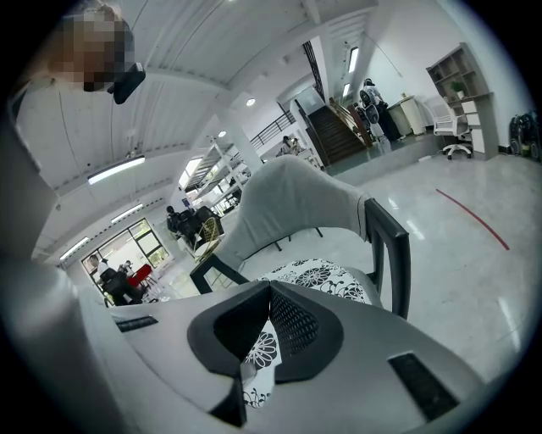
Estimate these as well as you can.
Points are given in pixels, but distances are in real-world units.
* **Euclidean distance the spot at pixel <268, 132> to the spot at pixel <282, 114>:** 1.44 m
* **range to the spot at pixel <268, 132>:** 7.23 m
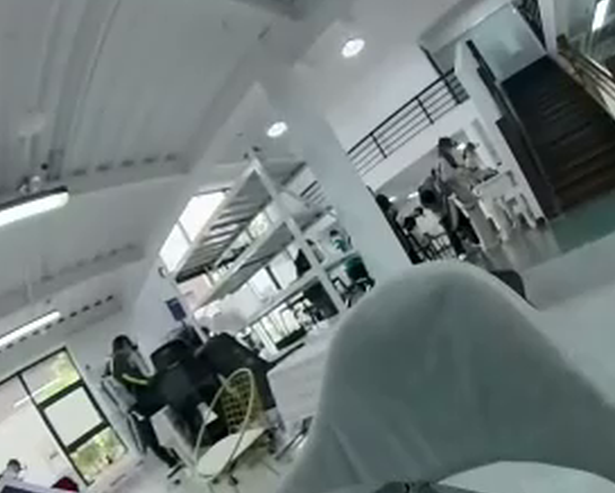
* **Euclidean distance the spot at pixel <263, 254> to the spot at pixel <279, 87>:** 1.33 m
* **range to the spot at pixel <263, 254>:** 2.94 m
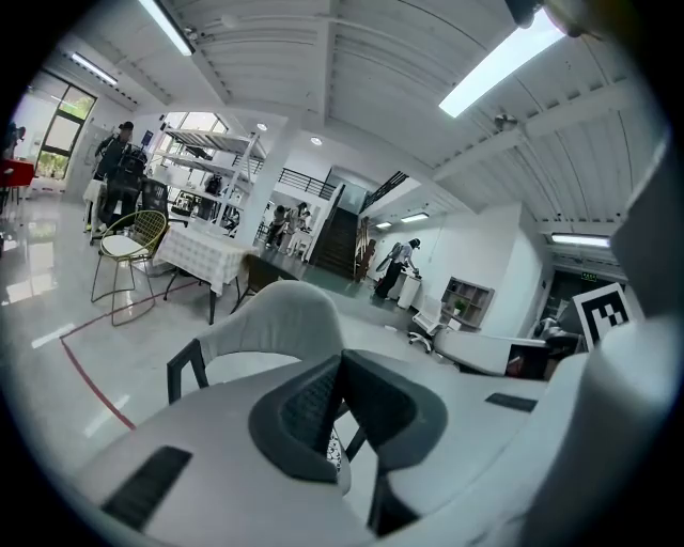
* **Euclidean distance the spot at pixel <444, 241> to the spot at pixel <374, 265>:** 3.06 m
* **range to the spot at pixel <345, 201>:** 8.26 m
